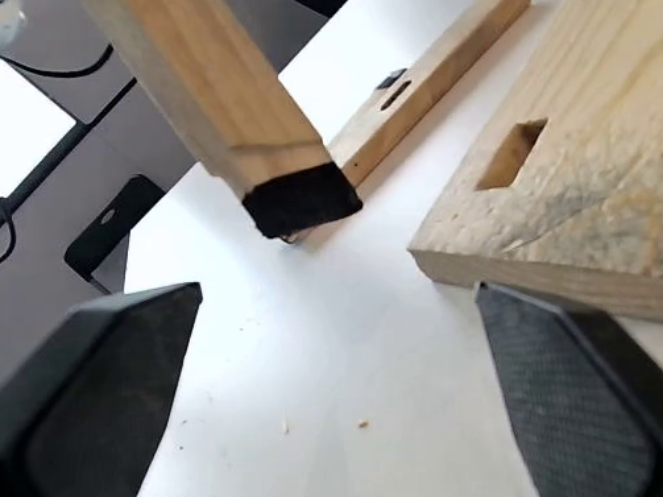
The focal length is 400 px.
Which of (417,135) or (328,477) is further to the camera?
(417,135)

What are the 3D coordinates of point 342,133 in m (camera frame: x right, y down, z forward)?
(0.008, -0.092, 0.333)

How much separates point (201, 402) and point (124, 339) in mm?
193

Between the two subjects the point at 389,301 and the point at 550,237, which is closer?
the point at 550,237

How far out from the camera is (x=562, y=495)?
0.217ft

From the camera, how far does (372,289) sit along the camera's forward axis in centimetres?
20.4

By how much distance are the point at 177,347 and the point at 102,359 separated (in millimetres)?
22

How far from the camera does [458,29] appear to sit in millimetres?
306

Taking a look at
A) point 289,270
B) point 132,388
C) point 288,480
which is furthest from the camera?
point 289,270

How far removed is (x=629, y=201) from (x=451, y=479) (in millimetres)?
96

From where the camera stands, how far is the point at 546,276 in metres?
0.124

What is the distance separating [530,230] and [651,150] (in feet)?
0.128

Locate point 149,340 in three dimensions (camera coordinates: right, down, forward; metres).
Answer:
(-0.034, 0.017, 0.073)

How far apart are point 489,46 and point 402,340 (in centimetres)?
23.6

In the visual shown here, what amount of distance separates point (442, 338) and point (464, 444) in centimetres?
4.3

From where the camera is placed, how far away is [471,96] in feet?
0.875

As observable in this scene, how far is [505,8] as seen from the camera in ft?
0.953

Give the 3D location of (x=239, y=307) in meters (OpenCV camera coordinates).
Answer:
(-0.067, 0.043, 0.284)

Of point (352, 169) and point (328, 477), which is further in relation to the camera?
point (352, 169)

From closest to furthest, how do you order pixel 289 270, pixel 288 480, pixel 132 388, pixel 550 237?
pixel 132 388, pixel 550 237, pixel 288 480, pixel 289 270

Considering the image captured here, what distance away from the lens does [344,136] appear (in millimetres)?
324

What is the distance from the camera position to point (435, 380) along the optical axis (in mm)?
146

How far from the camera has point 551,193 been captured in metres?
0.136
